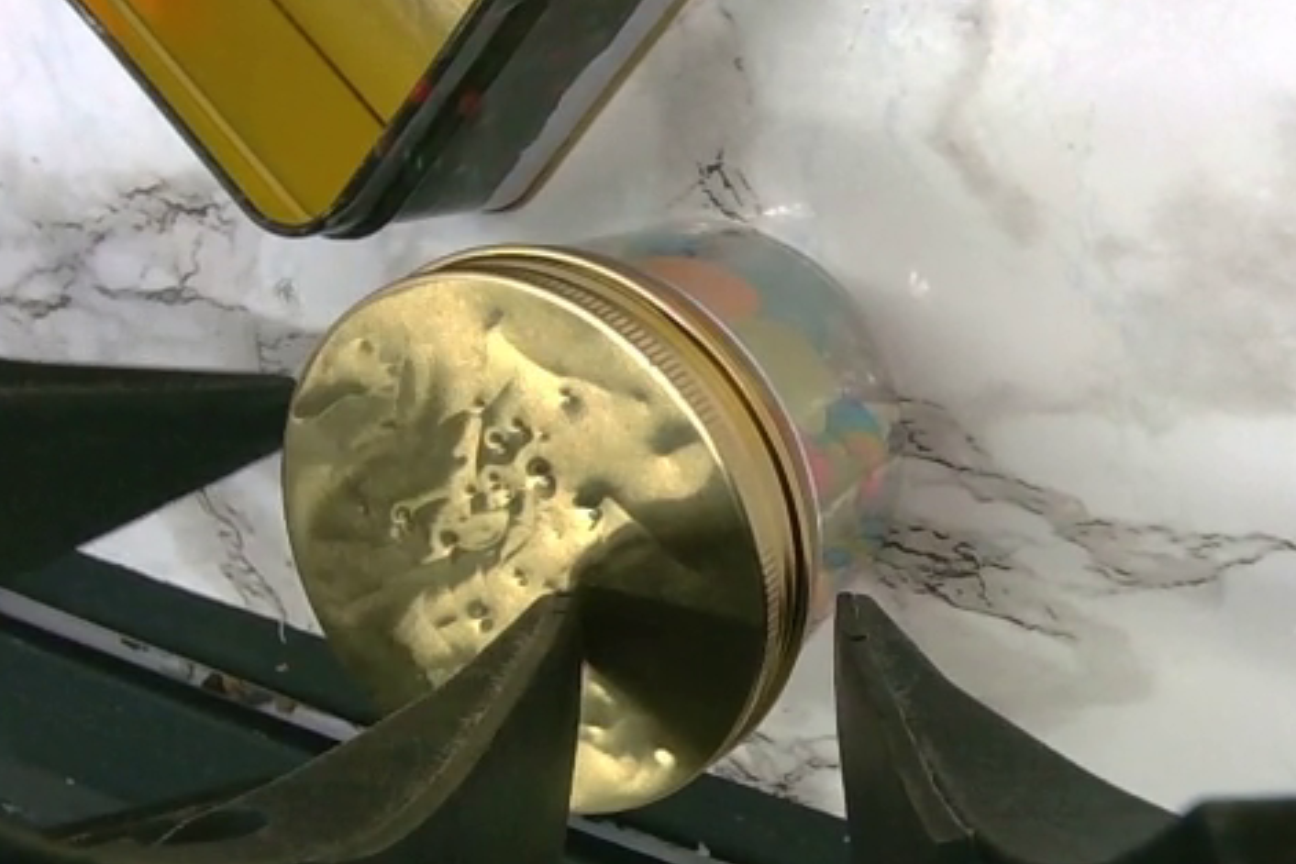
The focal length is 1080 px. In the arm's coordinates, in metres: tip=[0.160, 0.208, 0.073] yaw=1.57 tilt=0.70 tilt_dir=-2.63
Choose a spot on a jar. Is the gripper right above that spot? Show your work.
Jar: pixel (526, 532)
Where the gripper would land: (709, 624)
Error right in the picture ≈ -0.024 m
Error up in the picture ≈ 0.013 m
Picture right, in the arm's axes = (cos(yaw), sin(yaw)) = (cos(1.57), sin(1.57)) = (0.001, 1.000)
Picture up, in the arm's axes = (-sin(yaw), cos(yaw)) = (-1.000, 0.001)
Move = error right × picture right + error up × picture up = -0.024 × (0.001, 1.000) + 0.013 × (-1.000, 0.001) = (-0.013, -0.024) m
Goal = tip + move = (0.160, 0.208) + (-0.013, -0.024) = (0.147, 0.184) m
Length of the move = √((-0.013)² + (-0.024)²) = 0.027 m
Lined up (within 0.02 m)? 0.027 ≥ 0.02, so no
